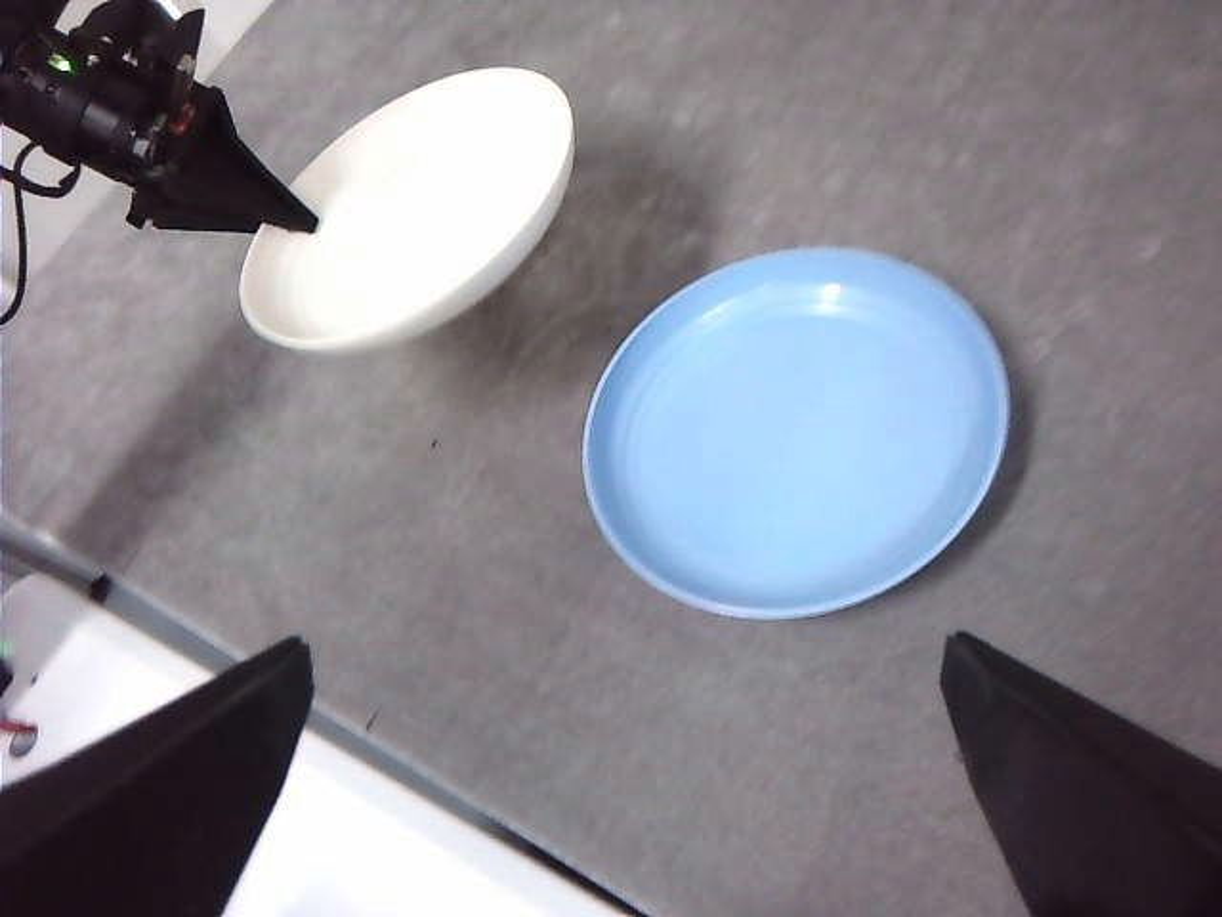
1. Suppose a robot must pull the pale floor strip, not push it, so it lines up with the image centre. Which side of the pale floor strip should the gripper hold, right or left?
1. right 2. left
1
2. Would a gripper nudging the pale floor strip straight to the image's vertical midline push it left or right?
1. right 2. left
1
